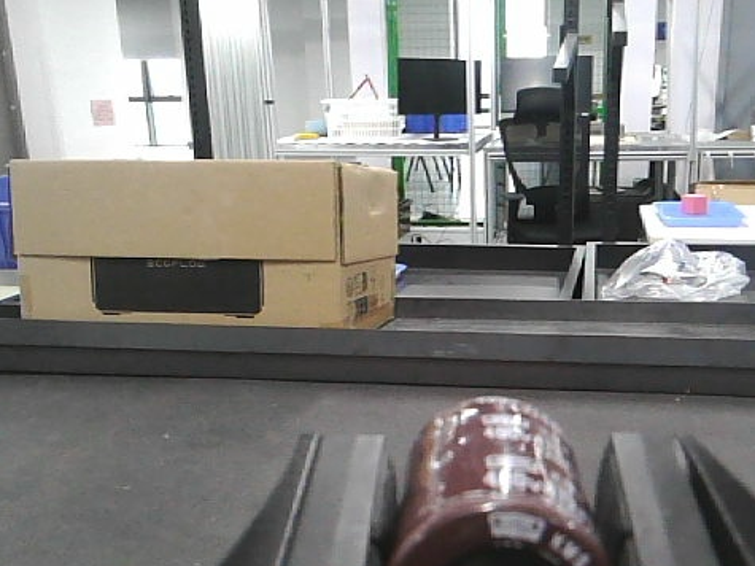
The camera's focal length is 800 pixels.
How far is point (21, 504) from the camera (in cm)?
76.1
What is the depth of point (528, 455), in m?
0.111
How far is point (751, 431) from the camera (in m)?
0.870
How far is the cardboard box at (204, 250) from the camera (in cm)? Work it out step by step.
True size ≈ 21.0 cm
Edges: (204, 161), (204, 323)
Size in the image = 323 - 161 = 162 px
Depth = focal length * true size / size in the image = 800 * 21.0 / 162 = 103.7 cm
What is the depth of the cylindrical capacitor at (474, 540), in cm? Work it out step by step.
True size ≈ 2.5 cm
Edges: (393, 540), (600, 540)
Size in the image = 600 - 393 = 207 px
Depth = focal length * true size / size in the image = 800 * 2.5 / 207 = 9.7 cm
